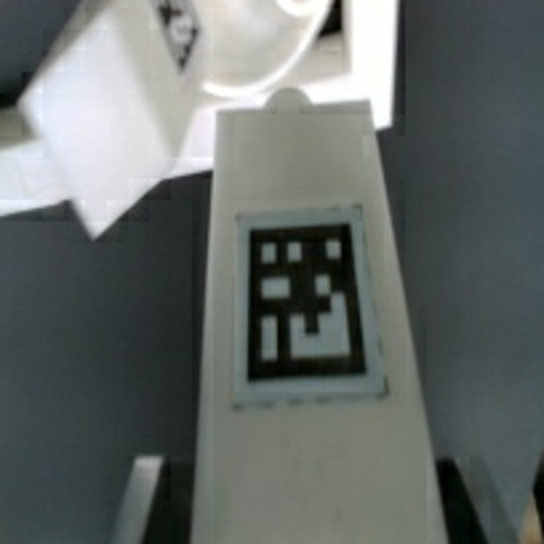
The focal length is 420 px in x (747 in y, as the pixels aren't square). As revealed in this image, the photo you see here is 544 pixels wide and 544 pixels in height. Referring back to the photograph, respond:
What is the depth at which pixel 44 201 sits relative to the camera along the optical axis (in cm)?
22.1

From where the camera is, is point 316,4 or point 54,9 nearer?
point 316,4

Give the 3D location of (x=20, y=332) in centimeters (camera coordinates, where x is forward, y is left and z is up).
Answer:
(29.0, 17.0, -2.3)

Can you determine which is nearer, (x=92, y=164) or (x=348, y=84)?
(x=92, y=164)

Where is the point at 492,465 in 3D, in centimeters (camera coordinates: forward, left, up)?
(36.5, -19.1, -9.4)

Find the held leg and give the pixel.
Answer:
(305, 313)

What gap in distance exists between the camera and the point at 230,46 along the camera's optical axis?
217mm

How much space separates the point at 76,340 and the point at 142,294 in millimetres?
53

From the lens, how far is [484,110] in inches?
9.58

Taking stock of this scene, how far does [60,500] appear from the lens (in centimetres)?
35.7

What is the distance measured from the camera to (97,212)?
0.505 ft

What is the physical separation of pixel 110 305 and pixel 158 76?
16.2cm

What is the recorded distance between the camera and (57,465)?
0.341m

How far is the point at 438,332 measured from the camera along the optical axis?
1.003 feet

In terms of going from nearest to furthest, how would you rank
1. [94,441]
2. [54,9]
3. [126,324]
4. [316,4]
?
[316,4]
[54,9]
[126,324]
[94,441]

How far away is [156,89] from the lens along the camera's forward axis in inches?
5.74

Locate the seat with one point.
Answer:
(260,20)

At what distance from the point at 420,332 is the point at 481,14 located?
13.1 cm

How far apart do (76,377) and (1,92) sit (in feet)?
0.407
